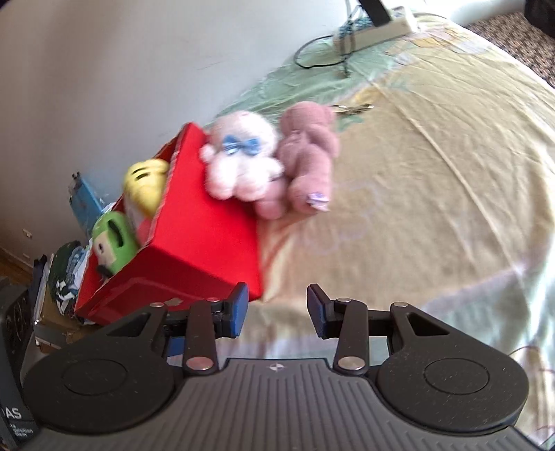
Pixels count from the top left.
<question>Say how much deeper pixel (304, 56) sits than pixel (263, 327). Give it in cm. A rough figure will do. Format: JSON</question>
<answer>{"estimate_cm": 27}</answer>
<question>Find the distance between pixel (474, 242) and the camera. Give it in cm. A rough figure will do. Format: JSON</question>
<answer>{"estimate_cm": 15}</answer>
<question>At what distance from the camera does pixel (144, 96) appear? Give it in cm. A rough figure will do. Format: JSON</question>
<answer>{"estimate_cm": 61}</answer>
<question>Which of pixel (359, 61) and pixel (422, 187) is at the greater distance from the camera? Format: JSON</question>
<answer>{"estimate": "pixel (359, 61)"}</answer>
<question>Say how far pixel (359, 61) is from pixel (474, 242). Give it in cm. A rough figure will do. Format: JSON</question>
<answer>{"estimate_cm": 36}</answer>
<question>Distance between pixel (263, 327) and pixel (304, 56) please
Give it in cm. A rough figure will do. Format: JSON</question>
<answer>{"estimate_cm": 57}</answer>
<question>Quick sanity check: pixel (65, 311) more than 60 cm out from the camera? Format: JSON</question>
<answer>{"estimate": true}</answer>
